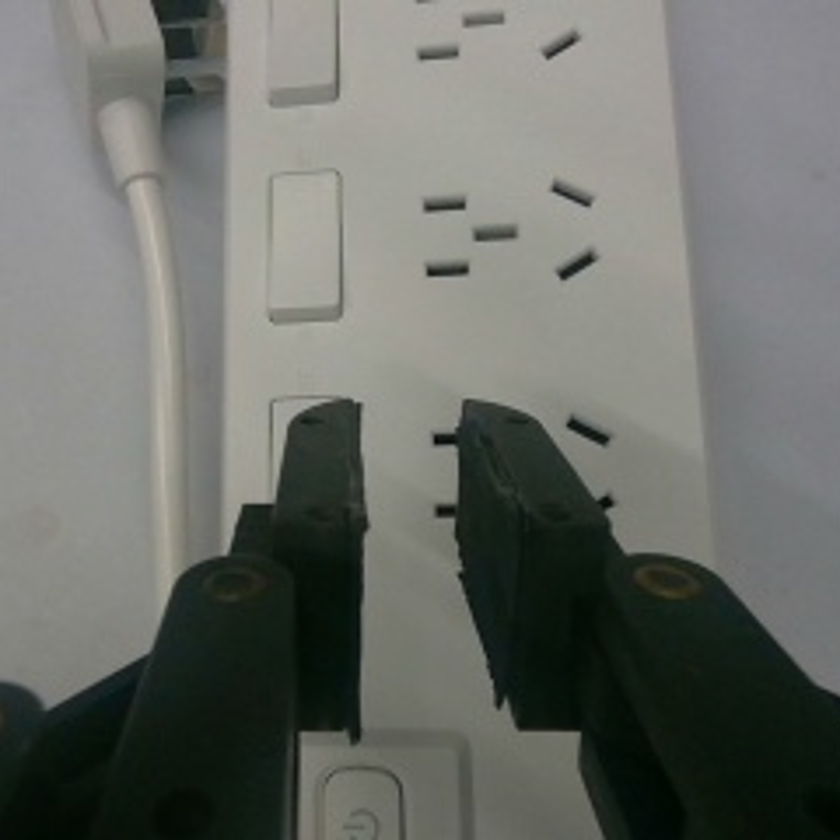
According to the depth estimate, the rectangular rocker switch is 14.5cm from the camera.
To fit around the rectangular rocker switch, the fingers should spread 1.4cm.
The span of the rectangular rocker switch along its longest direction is 2.9cm.
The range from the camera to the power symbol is 12.8cm.
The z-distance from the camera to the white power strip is 14.0cm.
